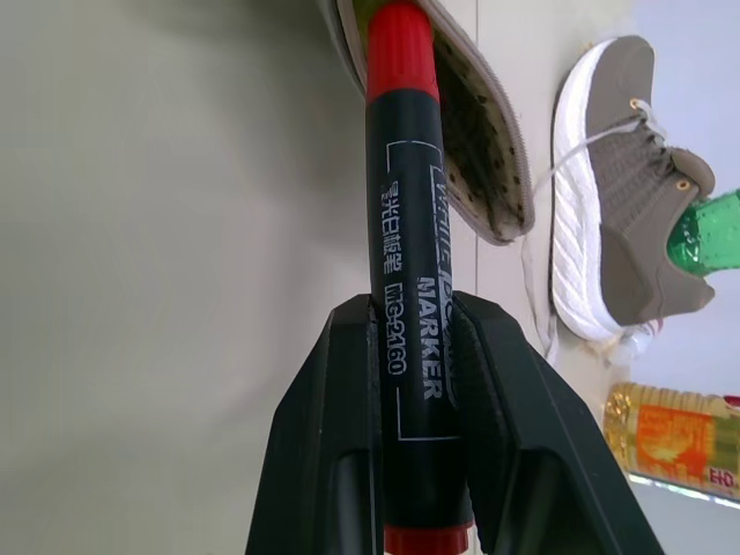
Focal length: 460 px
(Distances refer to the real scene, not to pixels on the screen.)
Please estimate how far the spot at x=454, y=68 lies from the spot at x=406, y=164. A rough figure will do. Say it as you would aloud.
Five centimetres

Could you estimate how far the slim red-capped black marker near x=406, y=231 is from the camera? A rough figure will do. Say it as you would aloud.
Nine centimetres

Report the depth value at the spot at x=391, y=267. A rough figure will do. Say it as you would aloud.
Nine centimetres

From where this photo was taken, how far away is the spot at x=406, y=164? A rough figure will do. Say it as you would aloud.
Ten centimetres

